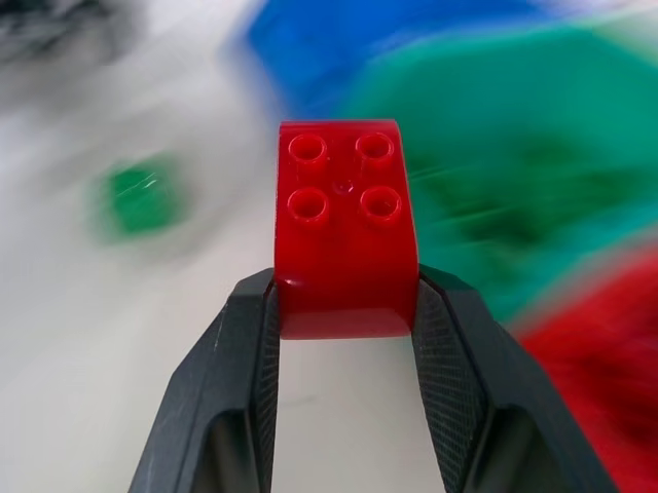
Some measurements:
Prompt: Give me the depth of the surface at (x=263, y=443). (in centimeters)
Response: 6.5 centimeters

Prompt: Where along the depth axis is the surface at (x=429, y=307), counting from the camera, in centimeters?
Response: 8.0 centimeters

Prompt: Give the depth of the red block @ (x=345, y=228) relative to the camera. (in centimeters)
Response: 9.0 centimeters

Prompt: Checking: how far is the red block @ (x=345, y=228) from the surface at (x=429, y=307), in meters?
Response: 0.024 meters

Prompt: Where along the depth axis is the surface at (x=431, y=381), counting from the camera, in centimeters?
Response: 7.8 centimeters

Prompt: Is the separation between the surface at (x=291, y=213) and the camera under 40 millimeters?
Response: no

